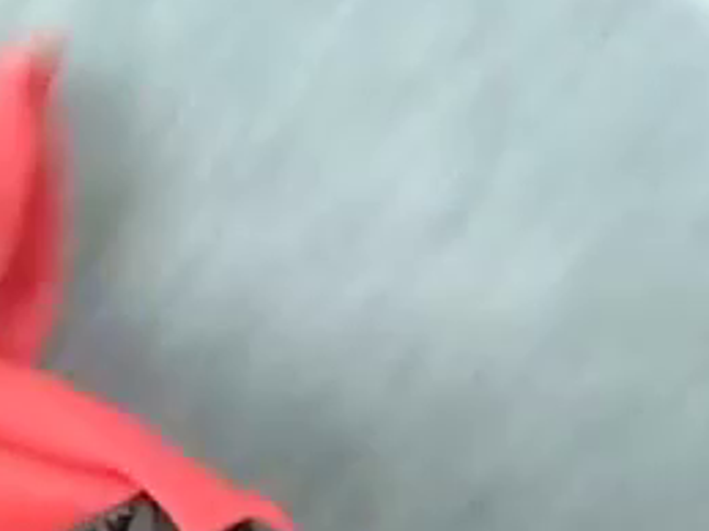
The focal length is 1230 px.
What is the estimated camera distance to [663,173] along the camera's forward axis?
0.34 meters

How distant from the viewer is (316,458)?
292 mm

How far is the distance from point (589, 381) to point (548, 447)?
0.02m

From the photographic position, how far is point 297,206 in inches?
12.04

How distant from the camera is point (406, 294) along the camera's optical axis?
308 millimetres

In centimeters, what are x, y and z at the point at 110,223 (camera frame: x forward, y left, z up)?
(29.2, 5.8, 1.0)

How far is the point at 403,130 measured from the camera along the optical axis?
318 millimetres

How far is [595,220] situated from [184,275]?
0.11m

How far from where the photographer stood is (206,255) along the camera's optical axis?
29.6 cm

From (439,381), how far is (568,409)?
34 millimetres

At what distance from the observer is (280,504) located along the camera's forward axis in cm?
28.6

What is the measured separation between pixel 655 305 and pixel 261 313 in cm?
10.4

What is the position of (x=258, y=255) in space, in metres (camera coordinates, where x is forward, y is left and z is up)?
(0.300, 0.023, 0.002)

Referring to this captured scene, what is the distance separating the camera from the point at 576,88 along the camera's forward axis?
33.4 centimetres

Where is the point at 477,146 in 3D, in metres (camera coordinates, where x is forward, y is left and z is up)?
(0.322, -0.032, 0.031)

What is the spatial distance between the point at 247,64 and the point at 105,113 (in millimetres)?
38

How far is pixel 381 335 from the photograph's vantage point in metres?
0.30

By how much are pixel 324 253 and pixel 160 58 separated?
0.206 feet
